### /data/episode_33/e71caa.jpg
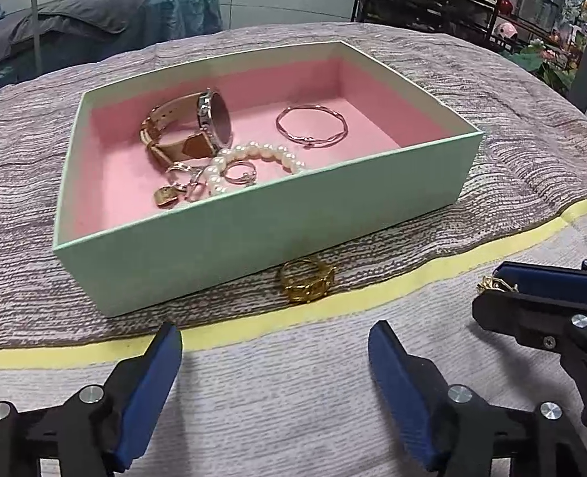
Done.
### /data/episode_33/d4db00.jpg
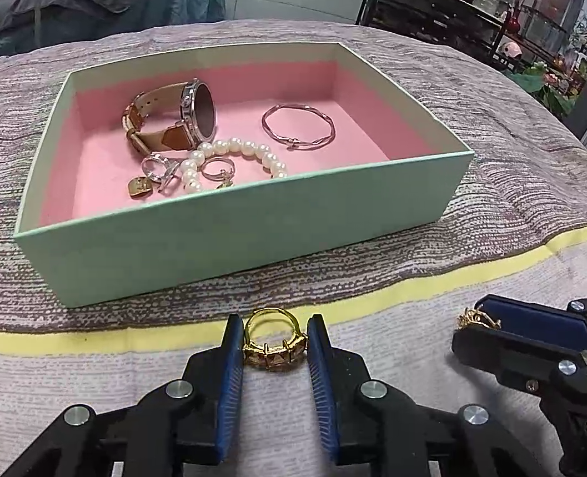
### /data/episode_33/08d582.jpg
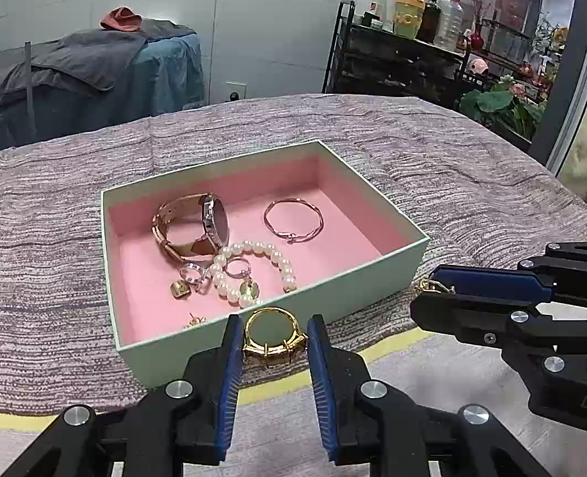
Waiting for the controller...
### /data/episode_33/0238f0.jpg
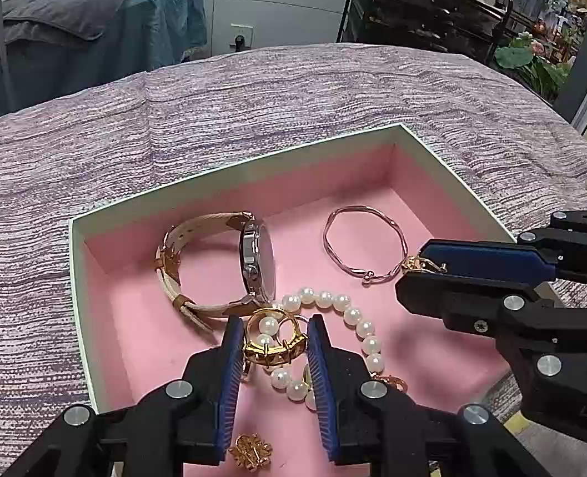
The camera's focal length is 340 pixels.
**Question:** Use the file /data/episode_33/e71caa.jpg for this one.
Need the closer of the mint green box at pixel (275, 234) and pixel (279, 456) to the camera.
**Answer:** Out of the mint green box at pixel (275, 234) and pixel (279, 456), closest to the camera is pixel (279, 456).

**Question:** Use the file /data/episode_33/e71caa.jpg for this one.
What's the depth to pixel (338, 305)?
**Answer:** The distance from the camera to pixel (338, 305) comes out to 143 mm.

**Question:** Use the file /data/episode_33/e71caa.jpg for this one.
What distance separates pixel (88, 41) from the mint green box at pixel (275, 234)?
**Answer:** Between pixel (88, 41) and the mint green box at pixel (275, 234), the distance is 810 mm.

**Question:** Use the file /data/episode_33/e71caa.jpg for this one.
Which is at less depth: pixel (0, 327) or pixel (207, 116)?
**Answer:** For pixel (0, 327) versus pixel (207, 116), closer to the camera is pixel (0, 327).

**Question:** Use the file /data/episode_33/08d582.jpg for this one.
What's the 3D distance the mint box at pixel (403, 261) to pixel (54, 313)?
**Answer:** Going straight from the mint box at pixel (403, 261) to pixel (54, 313) covers 249 mm.

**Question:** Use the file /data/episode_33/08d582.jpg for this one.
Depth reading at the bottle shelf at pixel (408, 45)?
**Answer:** In camera coordinates, the bottle shelf at pixel (408, 45) has a depth of 775 mm.

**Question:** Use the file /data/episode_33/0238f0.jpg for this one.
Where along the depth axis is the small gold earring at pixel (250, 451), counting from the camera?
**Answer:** Along the camera's viewing axis, the small gold earring at pixel (250, 451) is 124 mm out.

